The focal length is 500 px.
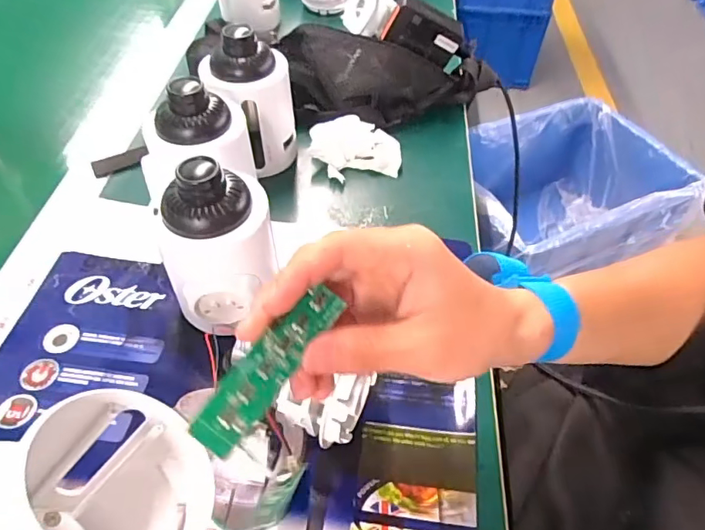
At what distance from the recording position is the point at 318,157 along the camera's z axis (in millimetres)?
495

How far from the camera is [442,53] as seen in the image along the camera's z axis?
0.558m

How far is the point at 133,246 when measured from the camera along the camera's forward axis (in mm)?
415

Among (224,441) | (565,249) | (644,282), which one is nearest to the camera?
(224,441)

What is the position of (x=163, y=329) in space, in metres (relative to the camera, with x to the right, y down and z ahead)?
(-0.138, 0.047, 0.367)

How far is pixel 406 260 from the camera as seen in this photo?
0.219 meters

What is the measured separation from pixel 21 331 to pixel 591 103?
1.543 m

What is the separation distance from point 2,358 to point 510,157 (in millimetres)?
1404

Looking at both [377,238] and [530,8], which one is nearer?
[377,238]

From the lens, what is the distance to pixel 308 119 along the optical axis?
51.3 cm

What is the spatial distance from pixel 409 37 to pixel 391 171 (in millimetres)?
161

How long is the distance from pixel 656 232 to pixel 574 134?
480mm

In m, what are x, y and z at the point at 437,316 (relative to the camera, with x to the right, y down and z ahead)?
(0.037, 0.022, 0.220)

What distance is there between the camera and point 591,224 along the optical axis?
111.6 centimetres

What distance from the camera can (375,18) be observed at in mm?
625

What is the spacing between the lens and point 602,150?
1.515 m

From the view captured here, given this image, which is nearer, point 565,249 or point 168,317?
point 168,317

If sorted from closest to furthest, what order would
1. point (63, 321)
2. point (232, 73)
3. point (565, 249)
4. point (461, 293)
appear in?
1. point (461, 293)
2. point (63, 321)
3. point (232, 73)
4. point (565, 249)

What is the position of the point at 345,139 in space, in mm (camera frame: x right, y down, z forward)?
(-7, -124, 499)

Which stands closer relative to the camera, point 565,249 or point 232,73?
point 232,73

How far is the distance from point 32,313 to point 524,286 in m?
0.342

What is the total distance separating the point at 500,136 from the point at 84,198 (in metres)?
1.245

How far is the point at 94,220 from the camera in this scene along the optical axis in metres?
0.428
